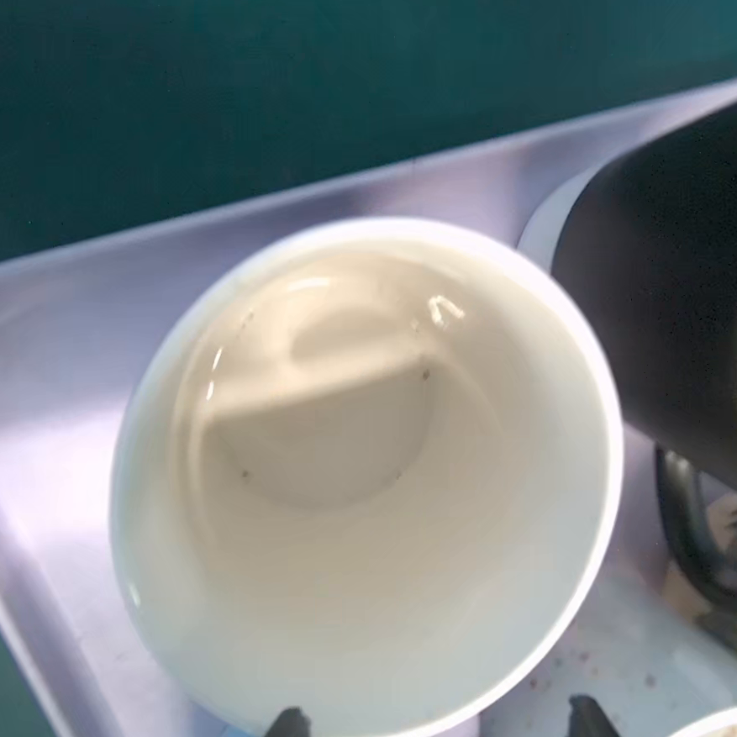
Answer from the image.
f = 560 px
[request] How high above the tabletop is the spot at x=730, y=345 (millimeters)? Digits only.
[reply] 100
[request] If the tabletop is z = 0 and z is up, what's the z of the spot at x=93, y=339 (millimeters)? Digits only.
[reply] 0
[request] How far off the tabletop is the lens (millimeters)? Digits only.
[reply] 171
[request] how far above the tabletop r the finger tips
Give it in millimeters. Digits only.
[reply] 95
